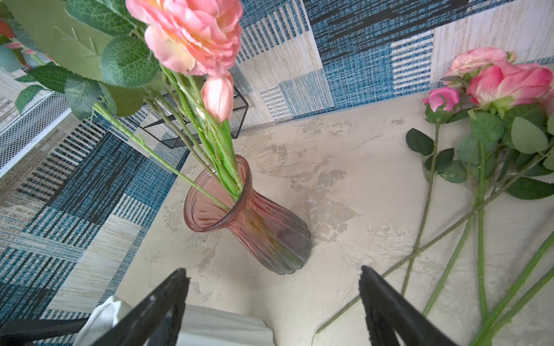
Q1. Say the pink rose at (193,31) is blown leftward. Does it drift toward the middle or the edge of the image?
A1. the edge

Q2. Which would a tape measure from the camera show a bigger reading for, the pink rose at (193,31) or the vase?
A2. the vase

